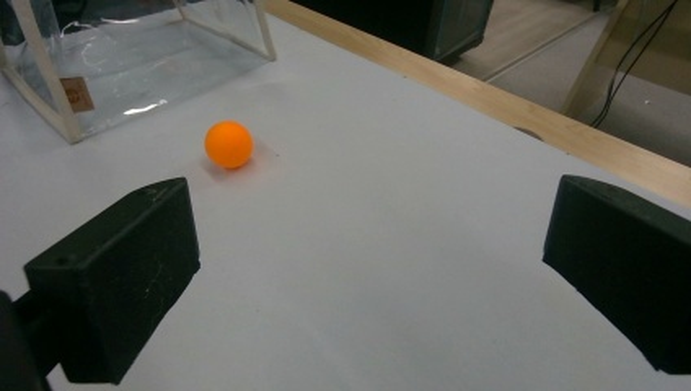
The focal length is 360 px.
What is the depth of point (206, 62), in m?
0.452
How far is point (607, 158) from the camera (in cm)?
36.5
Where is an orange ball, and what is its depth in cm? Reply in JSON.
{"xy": [228, 144], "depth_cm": 29.2}
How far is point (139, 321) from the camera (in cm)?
6.6
